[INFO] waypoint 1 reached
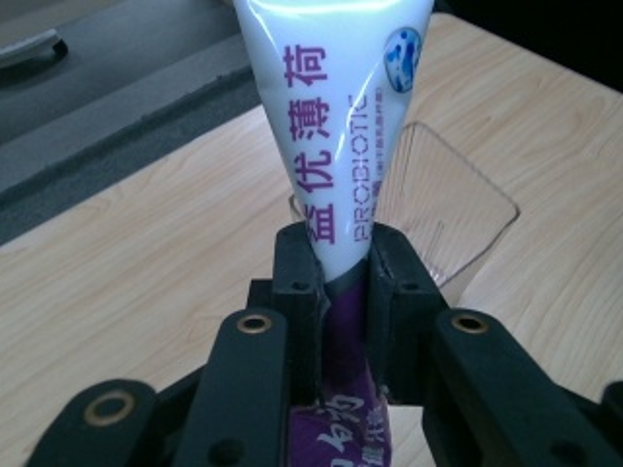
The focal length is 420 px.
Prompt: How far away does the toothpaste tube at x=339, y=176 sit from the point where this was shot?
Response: Its depth is about 8.2 cm.

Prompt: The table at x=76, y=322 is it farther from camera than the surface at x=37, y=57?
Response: no

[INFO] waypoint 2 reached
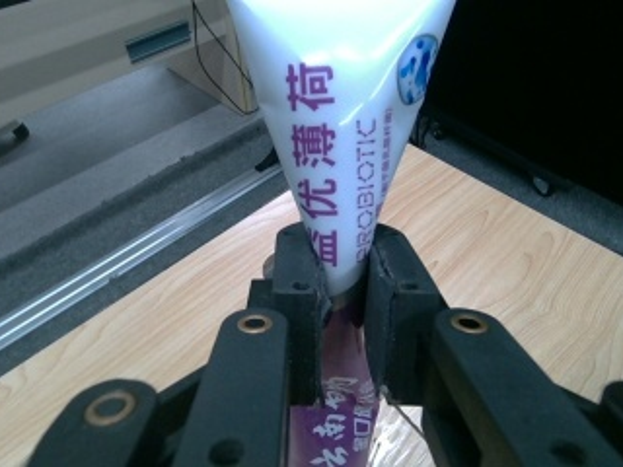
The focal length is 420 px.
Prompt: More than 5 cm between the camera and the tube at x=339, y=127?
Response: yes

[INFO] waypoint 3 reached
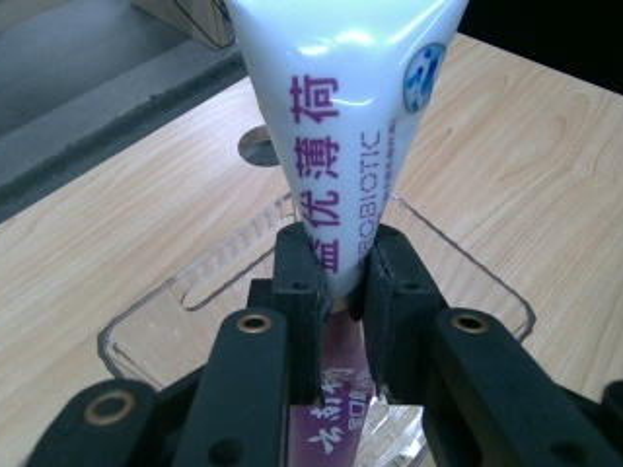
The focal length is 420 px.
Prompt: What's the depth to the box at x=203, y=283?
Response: Looks like 14.4 cm.

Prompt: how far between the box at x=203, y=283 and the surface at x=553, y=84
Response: Roughly 38.0 cm in a straight line.

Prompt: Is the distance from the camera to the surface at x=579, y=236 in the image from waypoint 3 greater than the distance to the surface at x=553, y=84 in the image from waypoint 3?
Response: no

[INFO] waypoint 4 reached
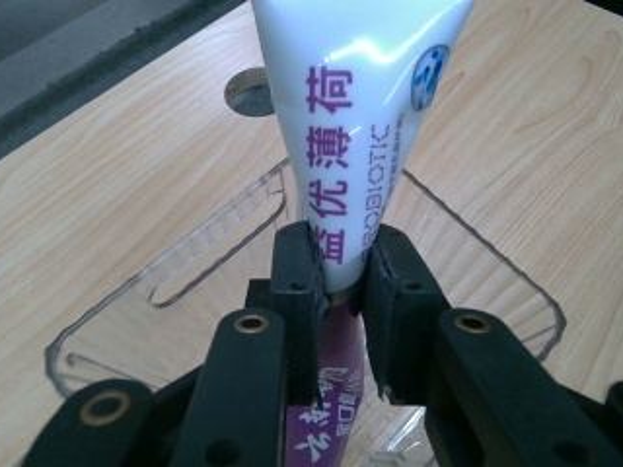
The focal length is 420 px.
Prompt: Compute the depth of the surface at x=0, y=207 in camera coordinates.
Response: 25.6 cm from the camera.

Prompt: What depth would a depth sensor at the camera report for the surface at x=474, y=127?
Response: 28.6 cm, roughly.

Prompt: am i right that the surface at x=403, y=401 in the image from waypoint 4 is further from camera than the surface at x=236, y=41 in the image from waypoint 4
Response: no

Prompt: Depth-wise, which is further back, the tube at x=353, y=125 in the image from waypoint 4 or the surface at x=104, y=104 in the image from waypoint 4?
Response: I think the surface at x=104, y=104 in the image from waypoint 4.

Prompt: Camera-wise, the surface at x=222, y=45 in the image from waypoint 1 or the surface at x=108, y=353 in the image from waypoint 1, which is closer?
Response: The surface at x=108, y=353 in the image from waypoint 1 is the nearer one.

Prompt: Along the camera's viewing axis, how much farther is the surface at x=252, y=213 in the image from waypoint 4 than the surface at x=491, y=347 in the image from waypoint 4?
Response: The gap is 6.4 cm.

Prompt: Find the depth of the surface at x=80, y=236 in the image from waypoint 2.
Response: The surface at x=80, y=236 in the image from waypoint 2 sits about 125.2 cm away.

